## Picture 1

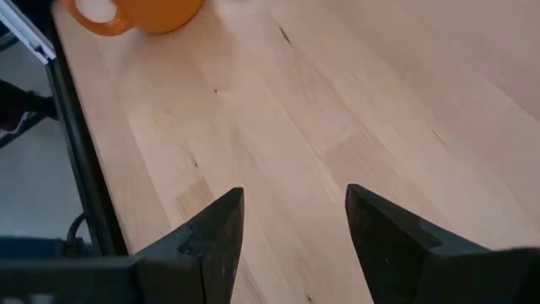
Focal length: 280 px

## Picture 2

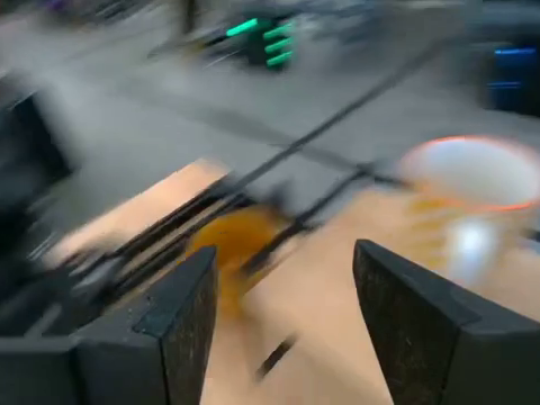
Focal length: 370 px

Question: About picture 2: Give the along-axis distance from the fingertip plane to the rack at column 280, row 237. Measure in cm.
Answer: 32.1 centimetres

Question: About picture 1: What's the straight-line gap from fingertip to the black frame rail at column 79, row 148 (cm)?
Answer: 28.2 centimetres

